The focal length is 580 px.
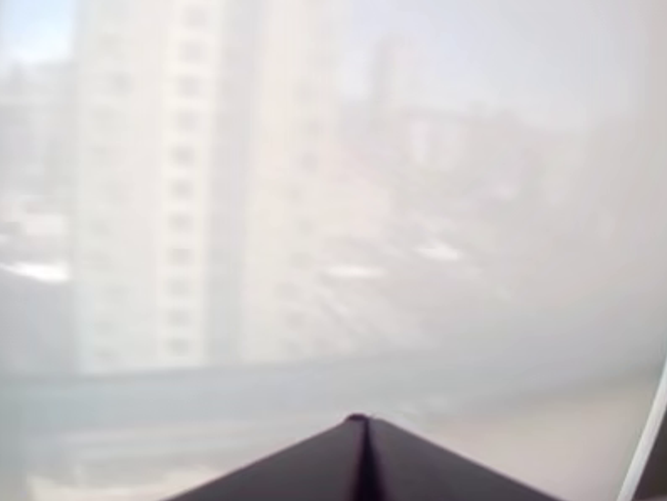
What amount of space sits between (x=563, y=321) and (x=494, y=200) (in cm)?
27.8

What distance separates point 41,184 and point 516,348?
74.9 cm

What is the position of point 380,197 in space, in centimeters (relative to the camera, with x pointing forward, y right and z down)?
(76.0, 6.1, -7.0)

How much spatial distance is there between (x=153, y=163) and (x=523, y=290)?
1.931ft

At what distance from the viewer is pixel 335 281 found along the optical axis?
0.764 metres

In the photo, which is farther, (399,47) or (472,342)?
(472,342)

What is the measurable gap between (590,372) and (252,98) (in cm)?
78.4

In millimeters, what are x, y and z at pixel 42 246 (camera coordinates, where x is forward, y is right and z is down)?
(610, -336, -8)

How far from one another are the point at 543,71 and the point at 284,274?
0.488m

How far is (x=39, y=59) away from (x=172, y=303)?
33.1 cm

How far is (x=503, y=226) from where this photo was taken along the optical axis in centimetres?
84.5

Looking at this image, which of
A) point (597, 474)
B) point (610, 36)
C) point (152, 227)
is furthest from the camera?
point (597, 474)

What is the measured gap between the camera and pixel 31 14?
0.544 meters

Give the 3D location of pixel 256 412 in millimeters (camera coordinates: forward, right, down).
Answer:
(764, -107, 220)

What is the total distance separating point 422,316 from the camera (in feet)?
2.721

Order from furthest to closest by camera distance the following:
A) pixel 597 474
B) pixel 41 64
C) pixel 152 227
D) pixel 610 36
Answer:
pixel 597 474, pixel 610 36, pixel 152 227, pixel 41 64

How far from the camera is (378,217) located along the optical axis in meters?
0.766

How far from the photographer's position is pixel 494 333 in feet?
2.915

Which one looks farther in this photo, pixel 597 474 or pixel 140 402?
pixel 597 474

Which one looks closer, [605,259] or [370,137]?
[370,137]

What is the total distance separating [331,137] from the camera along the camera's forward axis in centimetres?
71.6

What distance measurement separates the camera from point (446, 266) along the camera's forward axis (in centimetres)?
82.3

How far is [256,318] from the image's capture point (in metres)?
0.734
